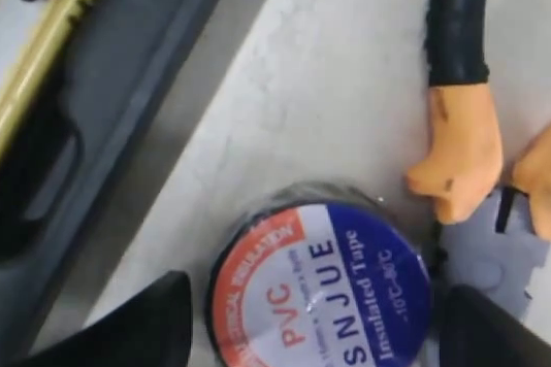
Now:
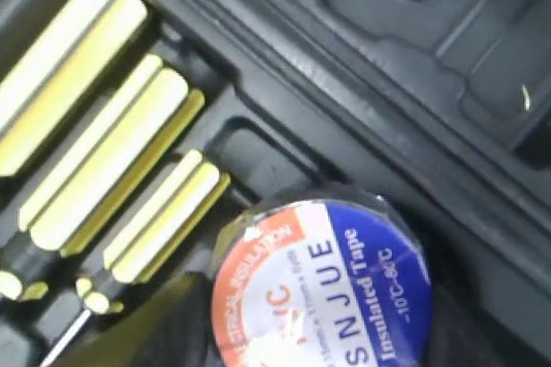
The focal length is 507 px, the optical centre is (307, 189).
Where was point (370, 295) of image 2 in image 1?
moved
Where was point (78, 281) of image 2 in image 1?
out of view
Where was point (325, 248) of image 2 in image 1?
moved
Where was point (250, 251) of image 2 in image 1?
moved
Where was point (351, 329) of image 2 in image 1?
moved
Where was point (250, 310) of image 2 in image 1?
moved
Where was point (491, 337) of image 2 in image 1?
on the gripper
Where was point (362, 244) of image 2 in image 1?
moved
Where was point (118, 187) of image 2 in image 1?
out of view
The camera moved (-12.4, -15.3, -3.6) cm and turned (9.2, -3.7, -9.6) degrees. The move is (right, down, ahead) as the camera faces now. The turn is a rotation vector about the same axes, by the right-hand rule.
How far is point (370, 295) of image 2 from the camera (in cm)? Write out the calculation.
Match in image 1: it moved, so can't triangulate
Depth: about 11.5 cm
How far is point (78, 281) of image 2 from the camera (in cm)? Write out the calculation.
Match in image 1: out of view, so can't triangulate
Depth: about 14.3 cm
